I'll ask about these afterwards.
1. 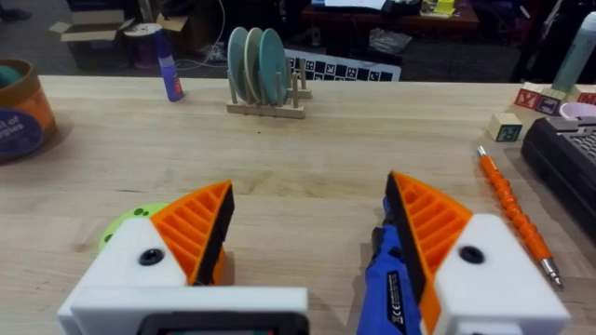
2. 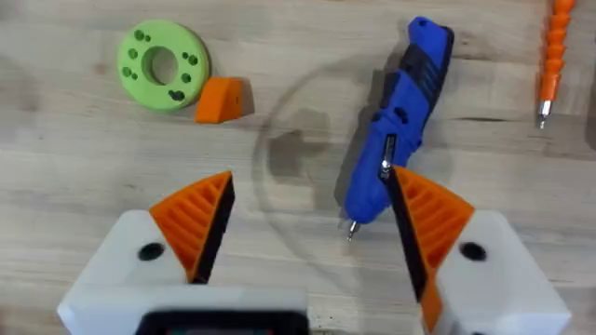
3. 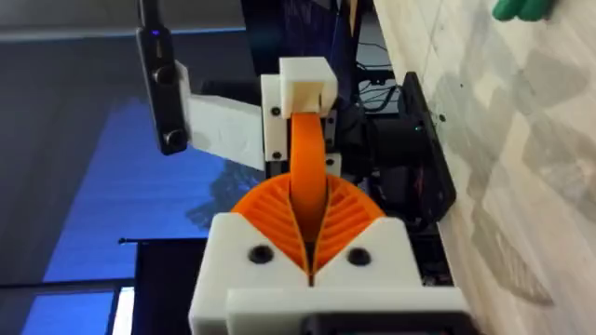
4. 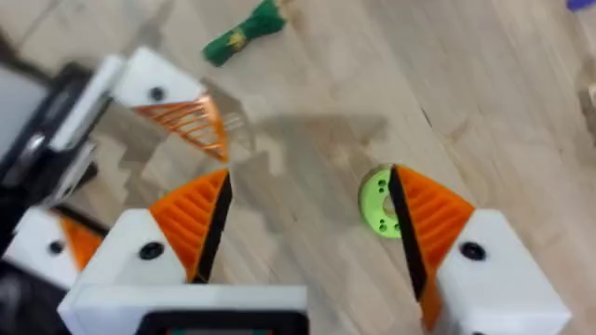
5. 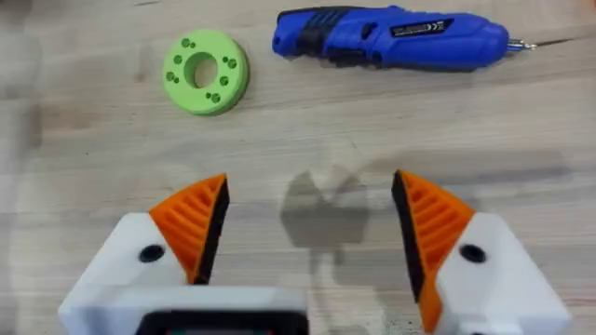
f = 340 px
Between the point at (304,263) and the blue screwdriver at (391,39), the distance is 0.226 metres.
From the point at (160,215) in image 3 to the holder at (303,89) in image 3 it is 2.498 metres.
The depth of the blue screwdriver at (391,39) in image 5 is 0.291 metres.
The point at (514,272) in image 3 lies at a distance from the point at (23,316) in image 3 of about 2.900 metres.
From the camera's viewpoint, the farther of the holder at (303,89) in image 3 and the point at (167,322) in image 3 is the point at (167,322) in image 3.
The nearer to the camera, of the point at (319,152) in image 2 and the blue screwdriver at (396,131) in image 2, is the blue screwdriver at (396,131) in image 2.
